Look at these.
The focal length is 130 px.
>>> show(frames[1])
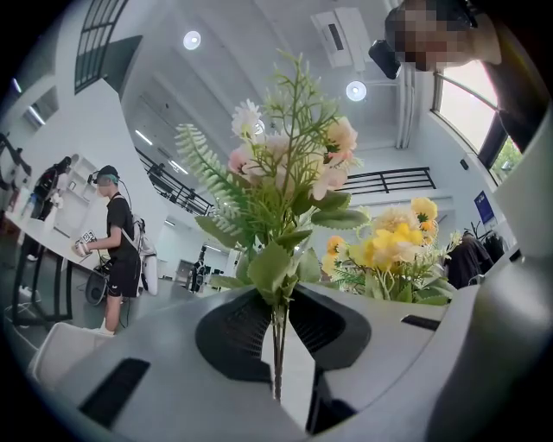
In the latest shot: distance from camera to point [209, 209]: 533 cm
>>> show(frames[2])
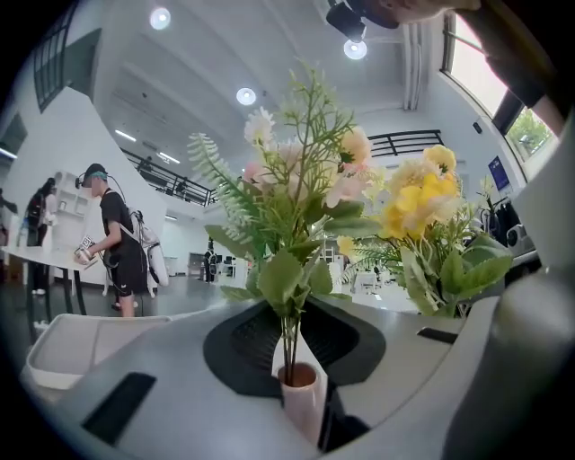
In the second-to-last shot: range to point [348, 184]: 315 cm
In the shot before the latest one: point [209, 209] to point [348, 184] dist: 534 cm
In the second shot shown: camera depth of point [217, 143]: 485 cm
